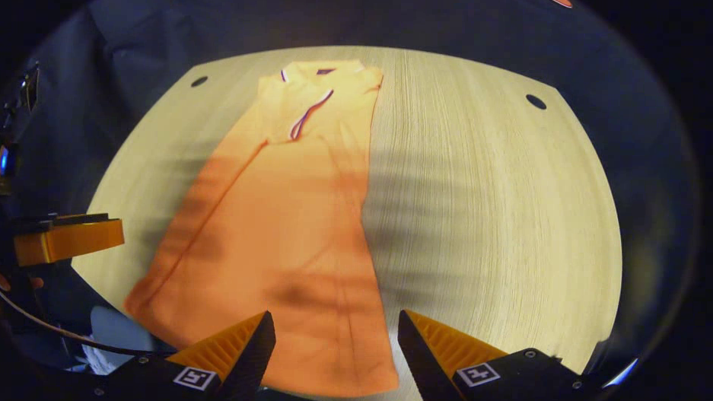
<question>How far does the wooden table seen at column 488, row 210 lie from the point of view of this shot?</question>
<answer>26.5 cm</answer>
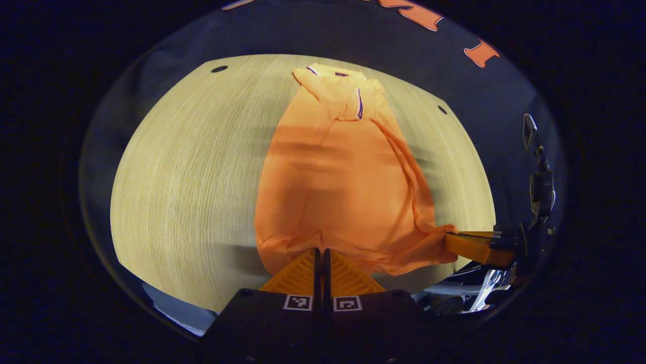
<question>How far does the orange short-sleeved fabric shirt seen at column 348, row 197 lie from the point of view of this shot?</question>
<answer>22.4 cm</answer>
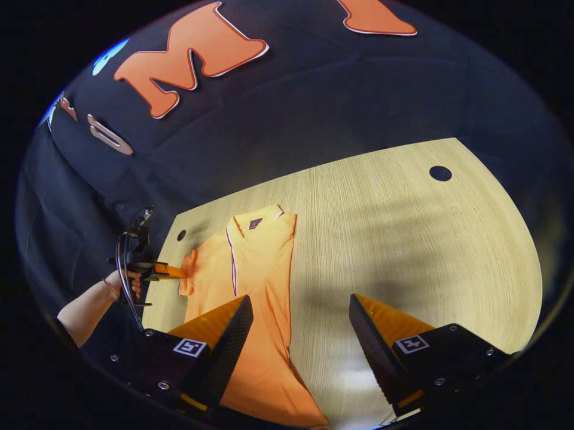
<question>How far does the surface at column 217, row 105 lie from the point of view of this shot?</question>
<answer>35.1 cm</answer>
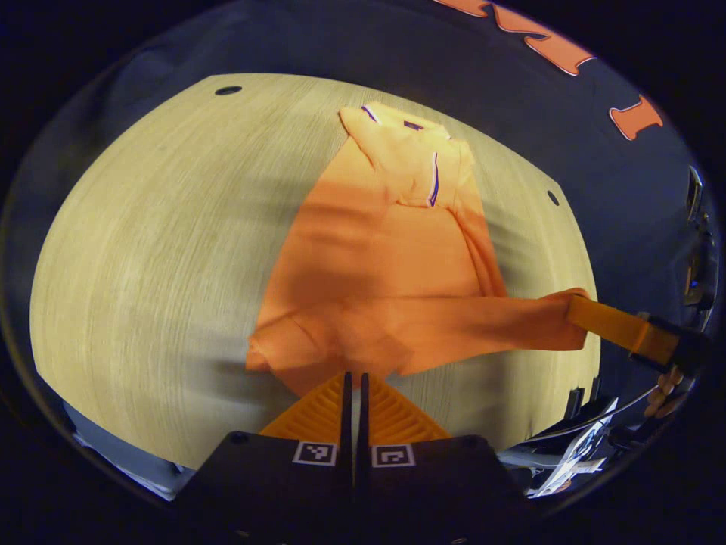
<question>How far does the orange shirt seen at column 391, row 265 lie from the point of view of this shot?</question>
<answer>25.5 cm</answer>
